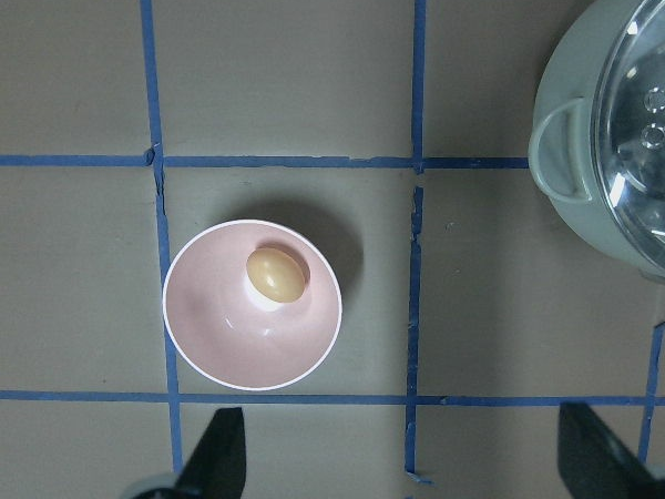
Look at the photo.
Operator: Sideways, where's the pot at (634, 38) compared to the fingertips? Use cm. Roughly is fine.
Robot: right 16 centimeters
Operator: What distance lies between the egg at (274, 274) and the tips of the gripper? Use cm. Roughly is fine.
Robot: 31 centimeters
Operator: On which side, left or right, of the fingers is the lid at (651, 105)?
Robot: right
Operator: For pointing straight at the pot at (634, 38), is the needed shift up or down in the camera frame?
Robot: up
Operator: In the gripper frame, how far must I translate up or down so I'm aligned with the lid at (651, 105)? Use cm. Roughly is fine.
Robot: up 13 centimeters
Operator: How far should I advance the hand so its fingertips are level with the pot at (634, 38)? Use cm. Roughly is fine.
Robot: 18 centimeters
Operator: how much further forward from fingertips to the lid at (651, 105)
Use cm. Roughly is fine.
Robot: 27 centimeters
